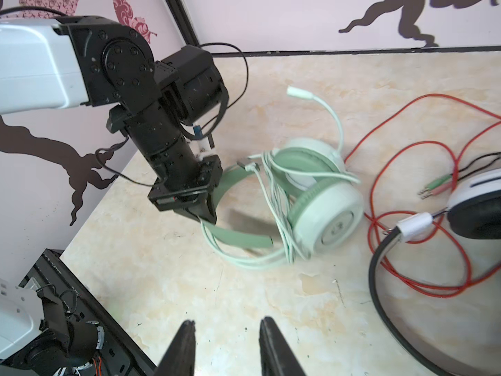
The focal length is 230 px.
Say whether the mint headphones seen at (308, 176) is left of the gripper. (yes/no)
No.
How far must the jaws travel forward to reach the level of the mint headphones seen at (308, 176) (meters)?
I'd say 0.222 meters.
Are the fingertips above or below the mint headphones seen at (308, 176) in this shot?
In the shot, the fingertips are below the mint headphones seen at (308, 176).
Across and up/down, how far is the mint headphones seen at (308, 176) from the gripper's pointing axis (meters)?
Shift 0.112 meters right and 0.029 meters down.
